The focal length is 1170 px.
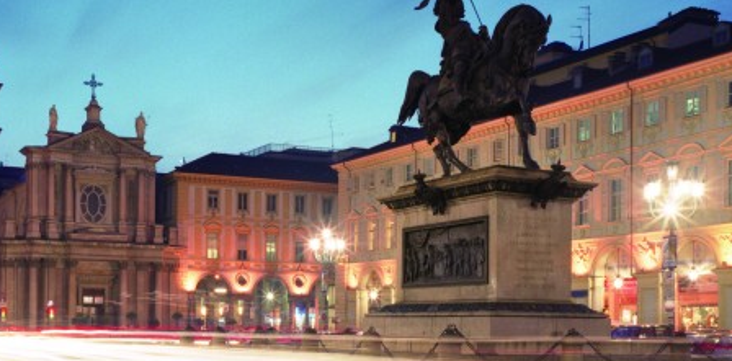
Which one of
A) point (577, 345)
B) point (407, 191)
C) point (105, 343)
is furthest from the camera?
point (105, 343)

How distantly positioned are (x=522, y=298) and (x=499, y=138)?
42.0 metres

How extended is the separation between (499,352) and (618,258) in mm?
36978

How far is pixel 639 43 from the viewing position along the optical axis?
67.4 m

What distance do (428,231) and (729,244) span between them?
28.2m

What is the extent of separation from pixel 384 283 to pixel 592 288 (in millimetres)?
18602

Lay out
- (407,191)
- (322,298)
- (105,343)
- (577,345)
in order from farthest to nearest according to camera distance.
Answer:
1. (322,298)
2. (105,343)
3. (407,191)
4. (577,345)

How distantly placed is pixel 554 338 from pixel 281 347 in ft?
61.3

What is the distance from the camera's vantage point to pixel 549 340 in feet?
88.3

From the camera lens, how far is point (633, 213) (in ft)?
201

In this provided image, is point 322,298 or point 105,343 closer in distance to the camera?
point 105,343

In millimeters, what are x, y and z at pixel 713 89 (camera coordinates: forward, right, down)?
(57514, 16387, -4313)

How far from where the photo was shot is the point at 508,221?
2883 centimetres

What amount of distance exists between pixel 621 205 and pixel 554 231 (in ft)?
111

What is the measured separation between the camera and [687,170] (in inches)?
2317

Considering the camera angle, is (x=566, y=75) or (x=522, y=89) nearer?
(x=522, y=89)

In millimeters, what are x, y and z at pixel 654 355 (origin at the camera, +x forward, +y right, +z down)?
(26504, 6351, 3890)

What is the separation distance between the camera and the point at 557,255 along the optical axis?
29592mm

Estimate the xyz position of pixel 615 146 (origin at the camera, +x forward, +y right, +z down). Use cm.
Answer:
(6320, 1304, -178)

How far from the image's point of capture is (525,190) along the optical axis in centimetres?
2900

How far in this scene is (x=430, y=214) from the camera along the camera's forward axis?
31974 mm

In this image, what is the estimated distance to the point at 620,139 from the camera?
6291 cm

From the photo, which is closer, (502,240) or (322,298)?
(502,240)
